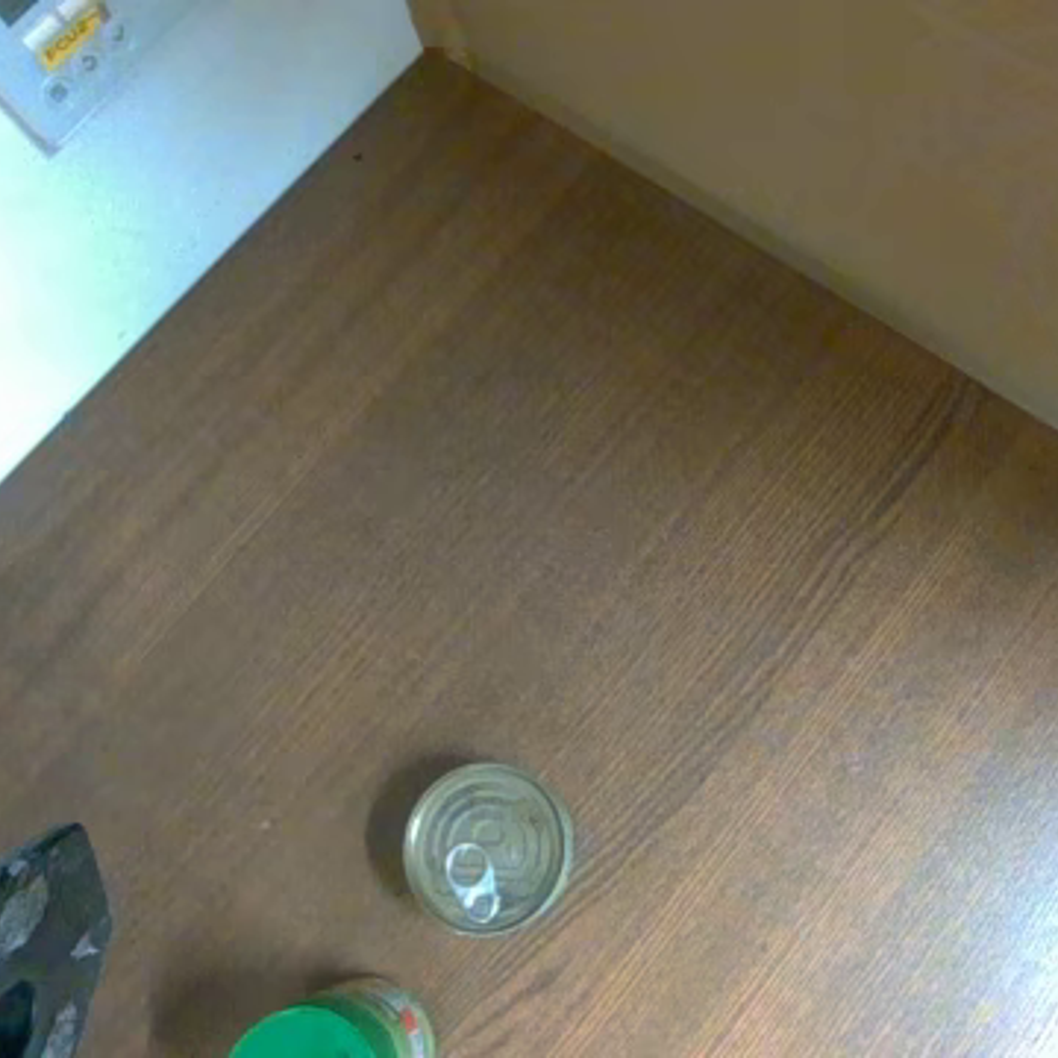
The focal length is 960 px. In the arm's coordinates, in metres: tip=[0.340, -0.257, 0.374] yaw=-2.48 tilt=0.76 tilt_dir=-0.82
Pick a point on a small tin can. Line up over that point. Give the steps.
Small tin can: pixel (486, 847)
Where the gripper would land: (671, 857)
Error right in the picture: about -0.084 m
Error up in the picture: about 0.003 m
Picture right, in the arm's axes = (cos(yaw), sin(yaw)) = (cos(-2.48), sin(-2.48)) = (-0.789, -0.614)
Picture up, in the arm's axes = (-sin(yaw), cos(yaw)) = (0.614, -0.789)
Move = error right * picture right + error up * picture up = -0.084 * (-0.789, -0.614) + 0.003 * (0.614, -0.789) = (0.068, 0.049) m
Goal = tip + move = (0.340, -0.257) + (0.068, 0.049) = (0.408, -0.208) m
Length of the move = sqrt(0.068^2 + 0.049^2) = 0.084 m
Lined up before moving (within 0.02 m)? 0.084 >= 0.02, so no
